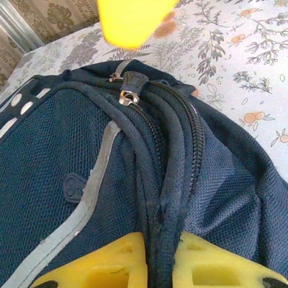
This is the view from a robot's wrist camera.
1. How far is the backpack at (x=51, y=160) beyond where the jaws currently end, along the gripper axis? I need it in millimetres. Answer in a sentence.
Along where the gripper points, the separation between its tips and the backpack at (x=51, y=160) is 67 mm.
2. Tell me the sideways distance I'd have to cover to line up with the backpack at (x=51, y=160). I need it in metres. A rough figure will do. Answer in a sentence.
The sideways correction needed to align the end effector with the backpack at (x=51, y=160) is 0.06 m left.
